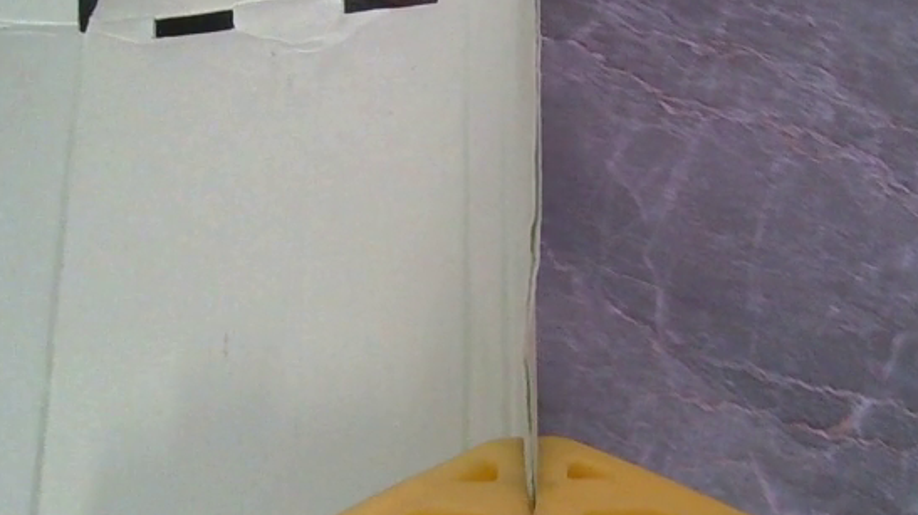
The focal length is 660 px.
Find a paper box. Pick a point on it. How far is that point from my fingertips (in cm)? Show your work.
Where the fingertips would meet: pixel (536, 469), depth: about 9.3 cm
Paper box: pixel (294, 307), depth: about 12.9 cm
Ahead = object depth - fingertip depth = 12.9 - 9.3 = 3.6 cm
Right of the fingertips: about -4.8 cm
Down from the fingertips: about -1.8 cm
Straight-line distance = sqrt(ahead^2 + right^2 + down^2) = sqrt(3.6^2 + (-4.8)^2 + (-1.8)^2) = 6.3 cm
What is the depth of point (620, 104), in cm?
16.8
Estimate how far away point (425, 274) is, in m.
0.130
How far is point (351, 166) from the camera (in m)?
0.135
